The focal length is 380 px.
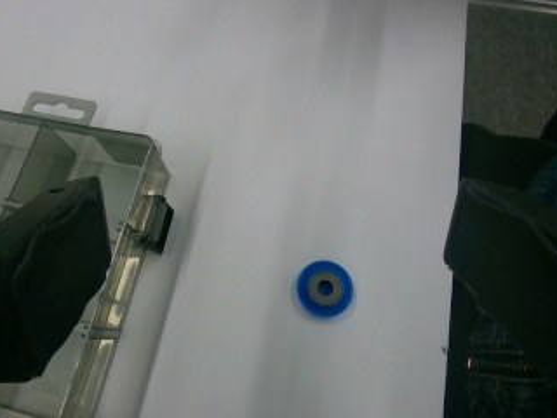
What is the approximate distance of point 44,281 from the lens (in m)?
0.064

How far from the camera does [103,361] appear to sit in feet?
0.579

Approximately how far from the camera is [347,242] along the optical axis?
8.46 inches

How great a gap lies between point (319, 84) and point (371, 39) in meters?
0.052

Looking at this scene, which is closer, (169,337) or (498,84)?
(169,337)

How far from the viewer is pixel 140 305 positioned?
0.202 m

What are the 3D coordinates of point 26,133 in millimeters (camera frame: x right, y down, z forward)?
(-145, -44, 206)

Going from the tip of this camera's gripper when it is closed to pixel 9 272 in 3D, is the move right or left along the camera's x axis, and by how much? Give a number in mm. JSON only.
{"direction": "left", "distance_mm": 40}

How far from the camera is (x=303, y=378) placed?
0.627 ft

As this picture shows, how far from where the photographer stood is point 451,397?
7.75 inches

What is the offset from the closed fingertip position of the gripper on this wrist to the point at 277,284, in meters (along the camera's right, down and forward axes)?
(0.002, 0.046, 0.099)

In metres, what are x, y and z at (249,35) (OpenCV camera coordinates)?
(-0.020, -0.122, 0.264)

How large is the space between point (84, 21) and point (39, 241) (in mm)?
271

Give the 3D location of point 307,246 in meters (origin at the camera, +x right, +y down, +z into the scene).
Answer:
(0.016, 0.021, 0.214)

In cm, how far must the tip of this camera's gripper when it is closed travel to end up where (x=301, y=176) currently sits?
12.2

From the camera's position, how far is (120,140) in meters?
0.195

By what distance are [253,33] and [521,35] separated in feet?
3.638

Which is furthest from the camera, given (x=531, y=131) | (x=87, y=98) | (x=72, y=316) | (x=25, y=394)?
(x=531, y=131)

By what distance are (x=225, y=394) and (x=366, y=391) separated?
70mm

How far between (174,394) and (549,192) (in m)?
0.289

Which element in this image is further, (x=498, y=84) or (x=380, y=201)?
(x=498, y=84)

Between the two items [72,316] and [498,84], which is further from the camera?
[498,84]

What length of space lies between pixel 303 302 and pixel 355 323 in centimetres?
3.0

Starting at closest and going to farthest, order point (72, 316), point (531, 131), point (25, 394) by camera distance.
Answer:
point (72, 316), point (25, 394), point (531, 131)

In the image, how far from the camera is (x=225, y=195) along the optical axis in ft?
0.734

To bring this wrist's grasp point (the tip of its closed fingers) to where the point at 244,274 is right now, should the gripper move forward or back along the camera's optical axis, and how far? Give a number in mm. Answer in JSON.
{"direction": "forward", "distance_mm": 101}

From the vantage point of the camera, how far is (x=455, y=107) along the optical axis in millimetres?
246
